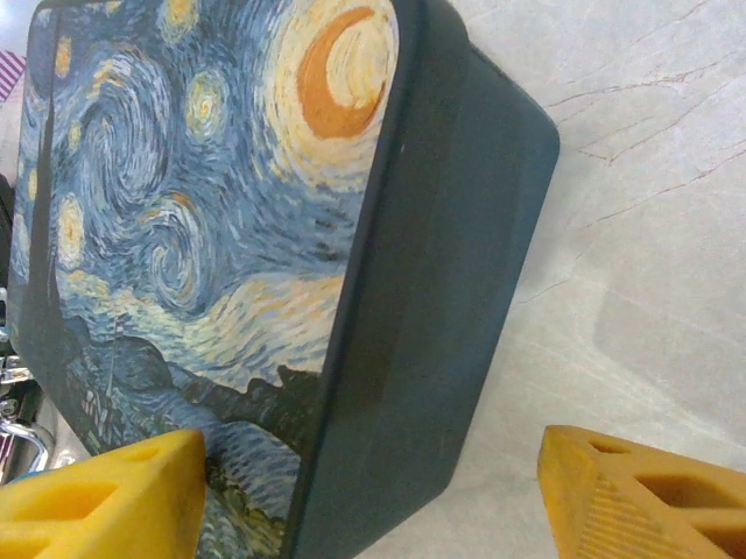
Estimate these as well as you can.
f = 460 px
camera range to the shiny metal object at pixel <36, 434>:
13.8 inches
